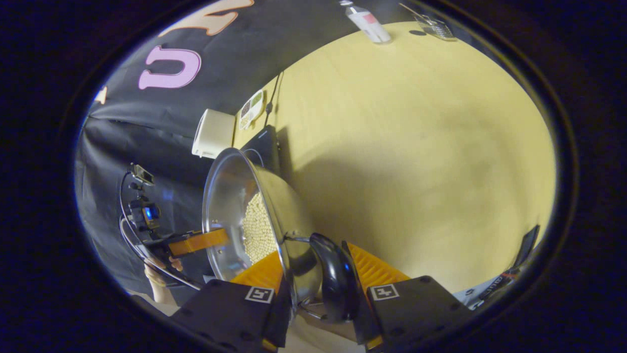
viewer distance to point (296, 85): 16.4in
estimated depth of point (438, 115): 7.1in
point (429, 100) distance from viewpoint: 7.4in
